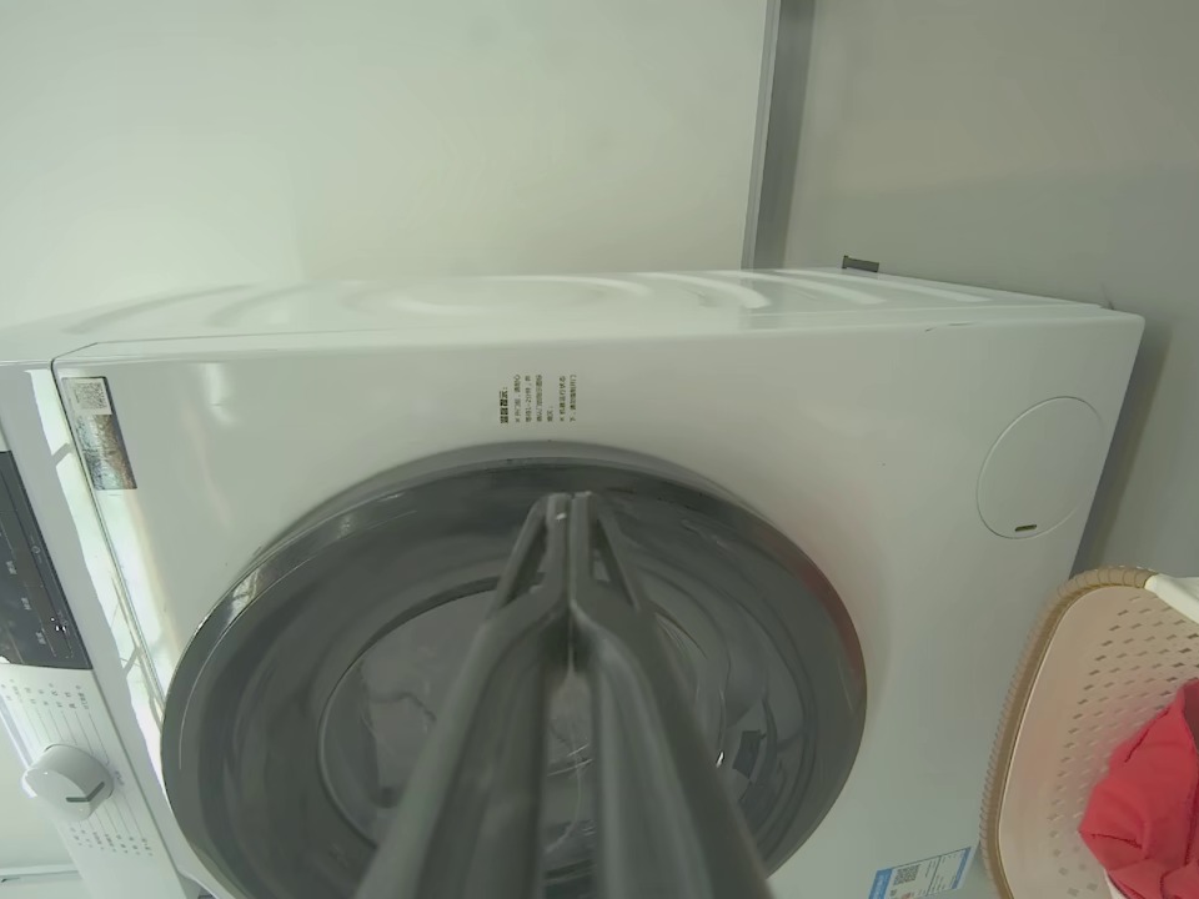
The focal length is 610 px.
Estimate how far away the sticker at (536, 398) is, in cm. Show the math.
True span ≈ 5.0 cm
Edges: (496, 398), (577, 398)
Apparent span = 577 - 496 = 81 px
Distance from the camera = focal length × true span / apparent span = 610 × 5.0 / 81 = 37.7 cm
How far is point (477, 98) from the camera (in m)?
0.83
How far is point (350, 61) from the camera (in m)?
0.79
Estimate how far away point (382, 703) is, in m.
0.46
